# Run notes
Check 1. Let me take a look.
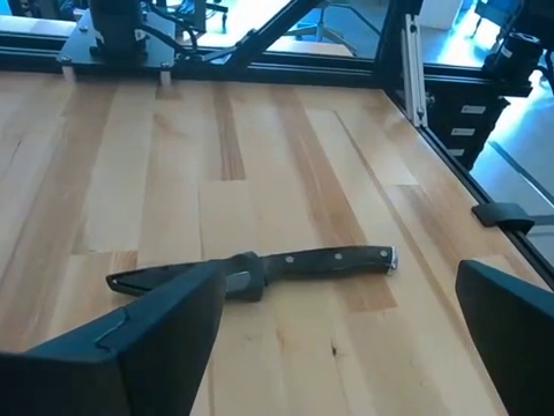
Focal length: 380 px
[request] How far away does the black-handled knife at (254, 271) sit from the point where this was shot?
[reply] 25.3 centimetres
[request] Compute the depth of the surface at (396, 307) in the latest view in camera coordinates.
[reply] 25.9 centimetres
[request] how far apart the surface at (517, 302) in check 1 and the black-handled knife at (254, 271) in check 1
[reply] 19.1 centimetres
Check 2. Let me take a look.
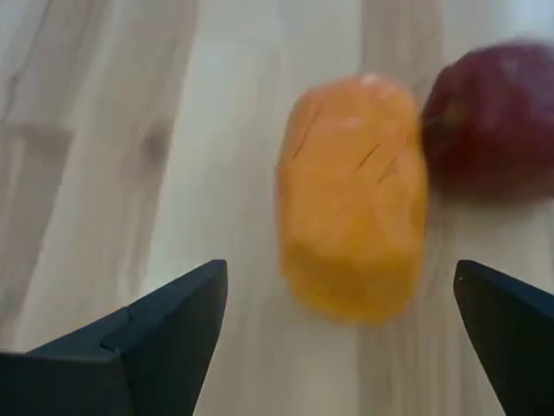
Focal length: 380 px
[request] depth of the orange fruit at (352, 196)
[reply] 11.7 centimetres
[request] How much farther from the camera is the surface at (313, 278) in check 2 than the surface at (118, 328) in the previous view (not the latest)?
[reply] 5.1 centimetres
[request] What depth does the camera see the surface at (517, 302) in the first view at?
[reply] 7.5 centimetres
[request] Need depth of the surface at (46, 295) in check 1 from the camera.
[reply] 24.5 centimetres
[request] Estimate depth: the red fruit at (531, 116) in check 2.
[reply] 11.9 centimetres
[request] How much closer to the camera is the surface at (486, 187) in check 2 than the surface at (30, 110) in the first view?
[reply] 25.9 centimetres
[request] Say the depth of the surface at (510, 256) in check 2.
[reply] 15.8 centimetres
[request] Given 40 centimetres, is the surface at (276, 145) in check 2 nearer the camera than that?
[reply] yes
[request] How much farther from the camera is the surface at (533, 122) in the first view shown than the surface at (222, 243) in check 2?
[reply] 243.3 centimetres
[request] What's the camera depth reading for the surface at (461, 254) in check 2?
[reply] 15.9 centimetres
